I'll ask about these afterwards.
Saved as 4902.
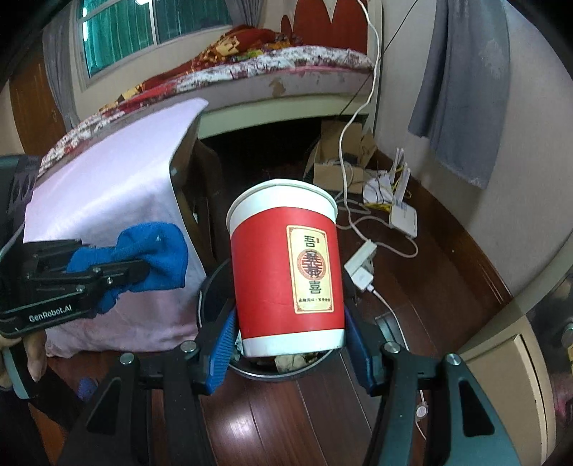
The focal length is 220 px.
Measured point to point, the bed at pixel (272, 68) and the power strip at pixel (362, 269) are 747 millimeters apart.
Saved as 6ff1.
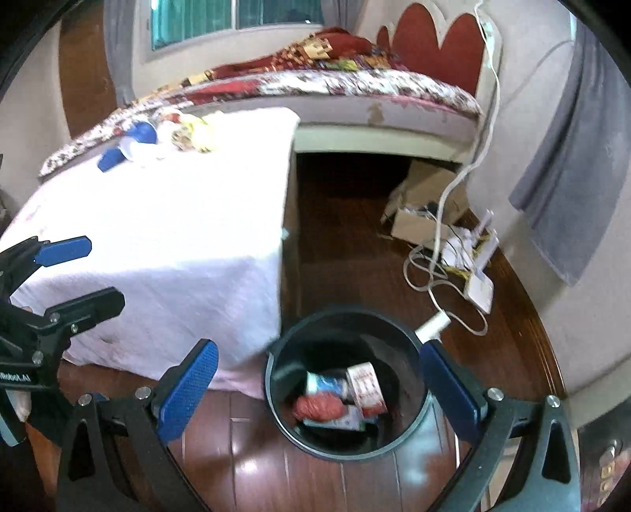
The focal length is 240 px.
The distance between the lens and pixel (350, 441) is 411 millimeters.
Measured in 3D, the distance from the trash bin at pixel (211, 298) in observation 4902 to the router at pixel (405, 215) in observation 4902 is 680 millimeters.
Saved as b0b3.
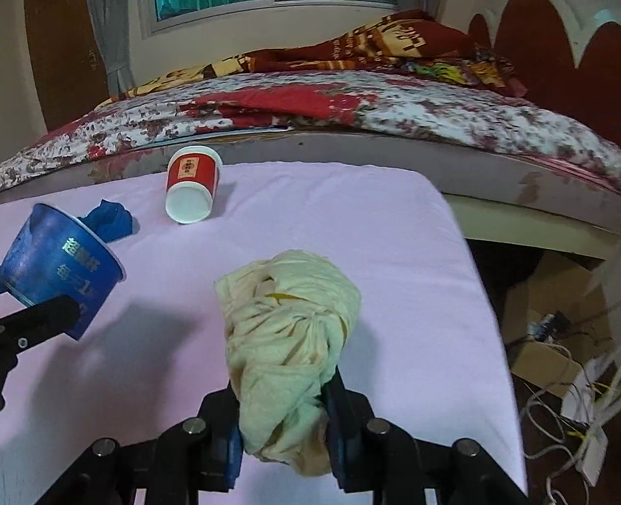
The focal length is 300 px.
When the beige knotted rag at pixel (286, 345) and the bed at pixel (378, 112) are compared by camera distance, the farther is the bed.
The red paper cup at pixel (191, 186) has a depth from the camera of 292 millimeters.
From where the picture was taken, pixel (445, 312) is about 210 millimeters away.
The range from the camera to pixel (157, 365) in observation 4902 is 66 millimeters.
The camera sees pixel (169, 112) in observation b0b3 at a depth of 479 millimeters.
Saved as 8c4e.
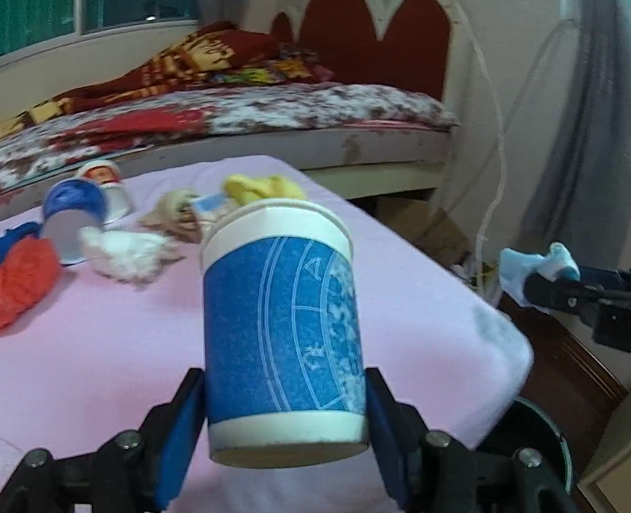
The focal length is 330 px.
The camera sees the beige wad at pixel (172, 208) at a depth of 291 millimeters.
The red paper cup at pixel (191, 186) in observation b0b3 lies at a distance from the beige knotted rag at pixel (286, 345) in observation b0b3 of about 258 millimeters.
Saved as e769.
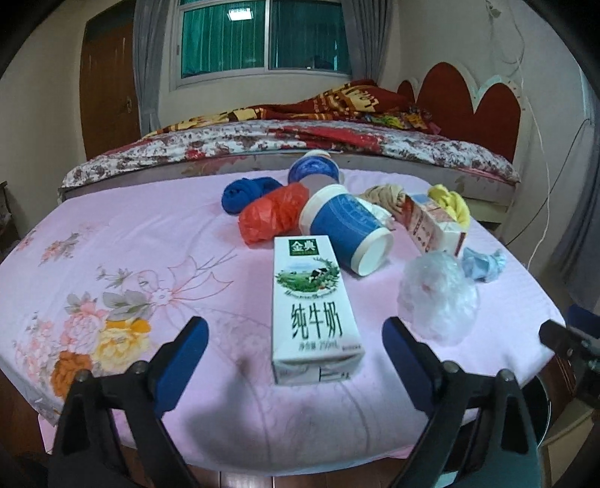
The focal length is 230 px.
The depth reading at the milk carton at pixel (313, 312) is 143 millimeters.
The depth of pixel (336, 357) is 119 millimeters.
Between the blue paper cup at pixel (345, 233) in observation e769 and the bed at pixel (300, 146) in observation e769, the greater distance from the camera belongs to the bed.
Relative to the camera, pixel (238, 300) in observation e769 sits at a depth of 204 millimeters.
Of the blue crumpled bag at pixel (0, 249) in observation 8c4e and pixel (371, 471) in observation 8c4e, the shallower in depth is pixel (371, 471) in observation 8c4e.
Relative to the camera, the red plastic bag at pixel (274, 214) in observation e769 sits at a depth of 250 millimeters.
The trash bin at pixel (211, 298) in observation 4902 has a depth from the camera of 347 millimeters.
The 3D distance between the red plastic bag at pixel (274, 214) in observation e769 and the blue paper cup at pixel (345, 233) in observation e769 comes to 84 millimeters.
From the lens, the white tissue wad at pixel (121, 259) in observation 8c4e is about 241 millimeters away.
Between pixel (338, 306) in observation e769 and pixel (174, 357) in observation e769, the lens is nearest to pixel (174, 357) in observation e769.
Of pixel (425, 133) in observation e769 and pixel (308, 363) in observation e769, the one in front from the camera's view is pixel (308, 363) in observation e769.
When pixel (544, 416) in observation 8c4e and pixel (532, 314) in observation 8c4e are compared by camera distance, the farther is pixel (532, 314) in observation 8c4e.
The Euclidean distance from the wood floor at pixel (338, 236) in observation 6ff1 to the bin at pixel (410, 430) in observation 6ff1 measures 689 millimeters.
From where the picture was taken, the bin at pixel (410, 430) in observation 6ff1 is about 251 millimeters away.
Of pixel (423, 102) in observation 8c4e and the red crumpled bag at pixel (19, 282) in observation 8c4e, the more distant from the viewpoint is pixel (423, 102) in observation 8c4e.
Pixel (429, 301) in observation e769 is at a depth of 158 millimeters.
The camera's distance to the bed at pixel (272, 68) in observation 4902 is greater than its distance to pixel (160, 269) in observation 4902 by 449 millimeters.
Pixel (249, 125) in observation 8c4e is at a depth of 625 millimeters.
